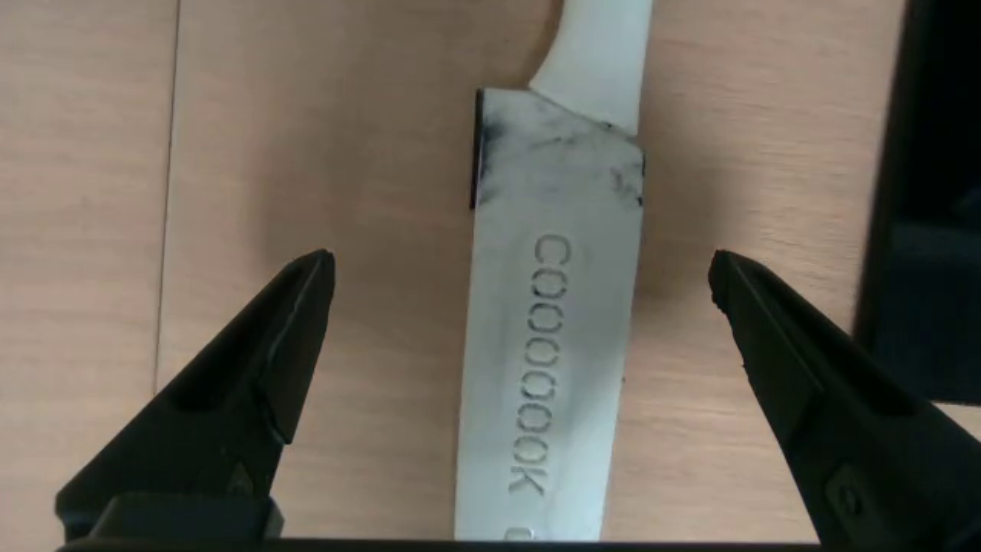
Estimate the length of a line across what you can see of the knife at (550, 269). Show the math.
Physical size ≈ 4.6 cm
Endpoints: (472, 265), (634, 274)
Size in pixels = √((634 - 472)² + (274 - 265)²) = 162 px
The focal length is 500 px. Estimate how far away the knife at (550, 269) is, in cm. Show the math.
Distance = focal length × physical size / size in pixels = 500 × 4.6 / 162 = 14.2 cm
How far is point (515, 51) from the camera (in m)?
0.145
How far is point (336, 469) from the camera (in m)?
0.151
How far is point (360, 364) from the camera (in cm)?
14.9
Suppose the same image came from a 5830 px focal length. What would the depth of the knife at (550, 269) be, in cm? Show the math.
Distance = focal length × physical size / size in pixels = 5830 × 4.6 / 162 = 165.5 cm
